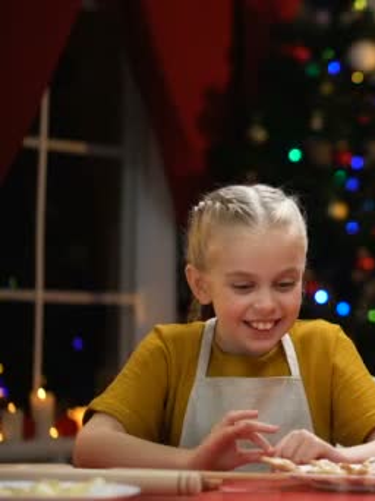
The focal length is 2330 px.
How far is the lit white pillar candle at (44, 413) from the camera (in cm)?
766.0
